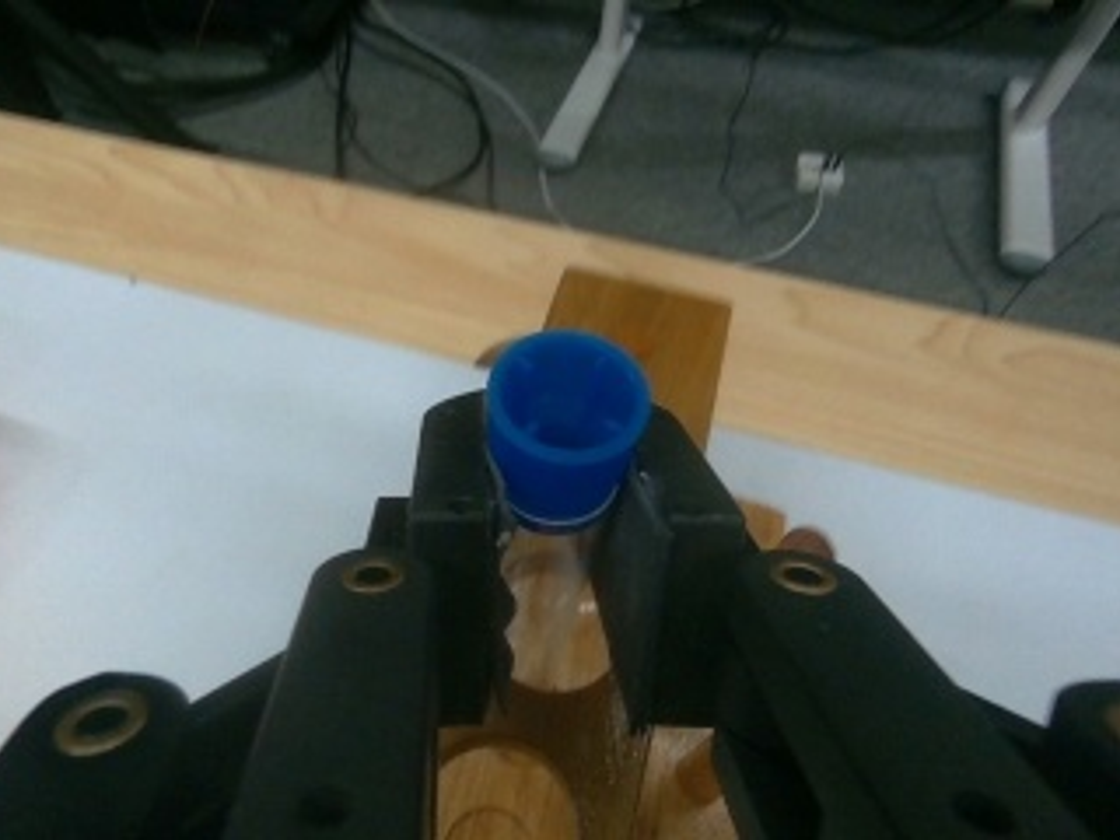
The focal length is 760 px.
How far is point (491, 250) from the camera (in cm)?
31.6
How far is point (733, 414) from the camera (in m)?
0.263
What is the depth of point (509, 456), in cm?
8.4
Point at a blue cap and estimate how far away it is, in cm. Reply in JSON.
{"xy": [568, 390], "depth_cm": 9.0}
